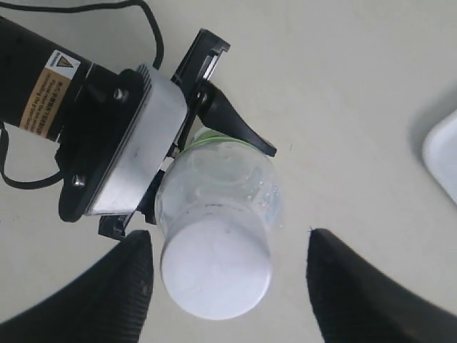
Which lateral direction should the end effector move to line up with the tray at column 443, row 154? right
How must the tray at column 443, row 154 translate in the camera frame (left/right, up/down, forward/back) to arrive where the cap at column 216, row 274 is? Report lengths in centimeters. left by 21.3, down by 4.3, back by 22.4
